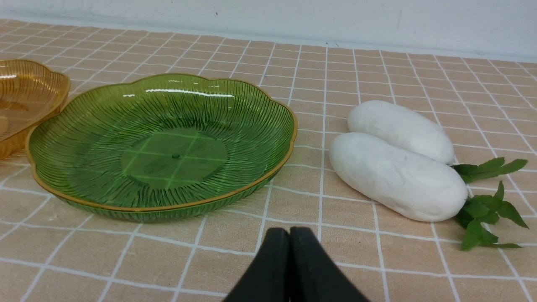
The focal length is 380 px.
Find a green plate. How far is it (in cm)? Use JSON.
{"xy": [83, 201], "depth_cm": 28.6}
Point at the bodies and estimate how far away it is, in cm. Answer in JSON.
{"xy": [394, 175], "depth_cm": 33.1}
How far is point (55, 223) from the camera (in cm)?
31.3
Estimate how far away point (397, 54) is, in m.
0.713
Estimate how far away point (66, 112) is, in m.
0.405
